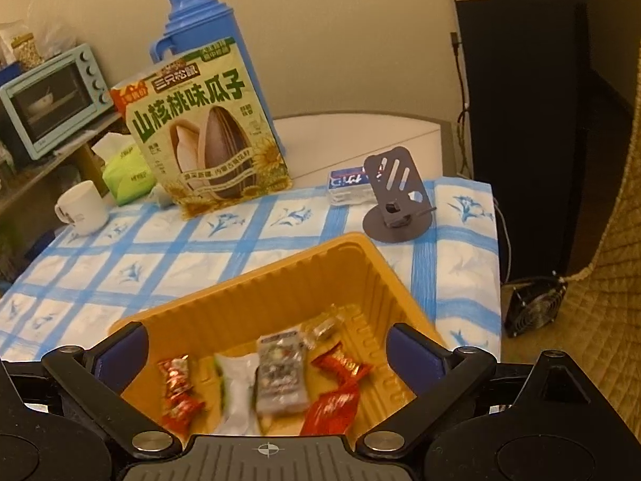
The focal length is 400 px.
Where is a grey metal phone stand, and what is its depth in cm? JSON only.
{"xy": [396, 194], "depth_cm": 43.3}
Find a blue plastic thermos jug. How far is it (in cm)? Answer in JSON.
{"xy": [200, 20], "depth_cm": 56.6}
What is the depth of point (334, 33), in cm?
105.2
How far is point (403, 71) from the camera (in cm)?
104.4
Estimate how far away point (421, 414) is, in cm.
6.3
